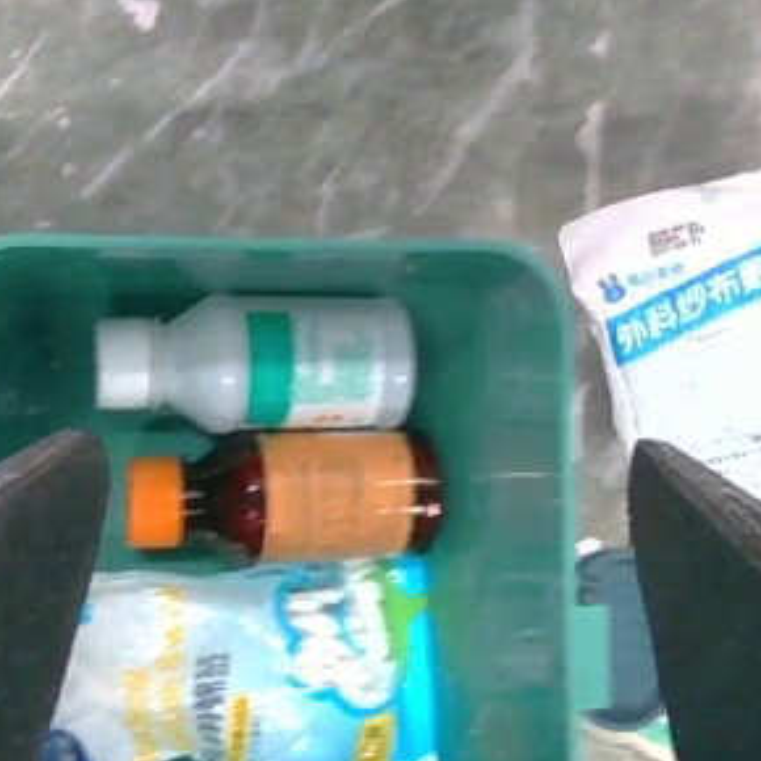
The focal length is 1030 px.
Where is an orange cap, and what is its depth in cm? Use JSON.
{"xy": [153, 481], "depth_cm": 31.6}
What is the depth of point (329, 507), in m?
0.325
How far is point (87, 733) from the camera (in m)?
0.311
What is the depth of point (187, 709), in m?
0.326
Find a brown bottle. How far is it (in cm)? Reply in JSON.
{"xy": [276, 494], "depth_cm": 31.9}
